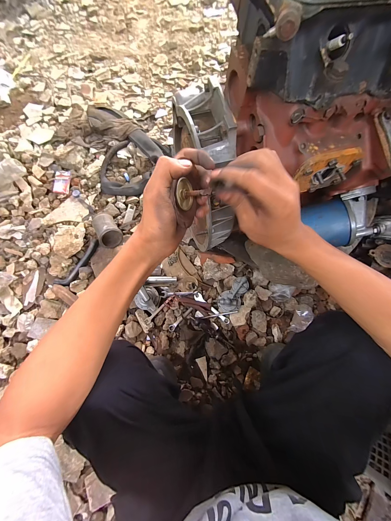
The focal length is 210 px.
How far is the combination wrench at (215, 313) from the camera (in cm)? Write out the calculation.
Opposite edges: (193, 294), (228, 323)
True size across the view ≈ 15.6 cm
Size in pixels = √((228 − 193)² + (323 − 294)²) = 45 px
Depth = focal length × true size / size in pixels = 210 × 15.6 / 45 = 72.8 cm
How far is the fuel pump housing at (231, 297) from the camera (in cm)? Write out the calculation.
Opposite edges: (248, 281), (219, 312)
True size across the view ≈ 14.4 cm
Size in pixels = √((248 − 219)² + (312 − 281)²) = 42 px
Depth = focal length × true size / size in pixels = 210 × 14.4 / 42 = 72.0 cm
